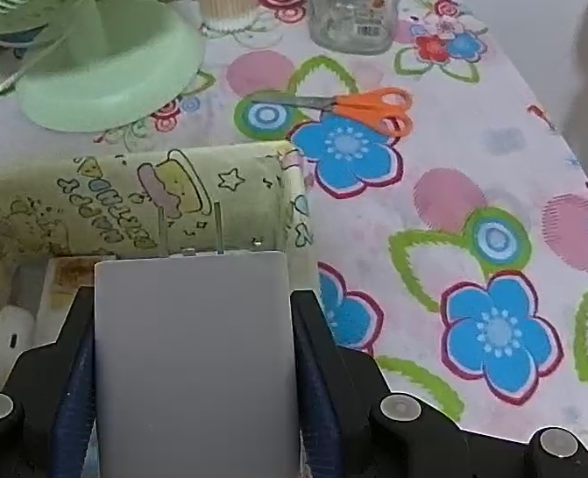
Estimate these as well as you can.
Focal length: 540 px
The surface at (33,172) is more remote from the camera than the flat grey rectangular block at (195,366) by 16.0 cm.
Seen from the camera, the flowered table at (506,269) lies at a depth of 33.6 cm.
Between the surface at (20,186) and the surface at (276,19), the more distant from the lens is the surface at (276,19).
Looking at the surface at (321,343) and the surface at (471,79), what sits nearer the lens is the surface at (321,343).
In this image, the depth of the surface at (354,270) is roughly 33.7 cm.
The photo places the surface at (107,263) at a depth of 10.3 cm.
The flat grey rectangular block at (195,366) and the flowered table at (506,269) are 28.5 cm apart.
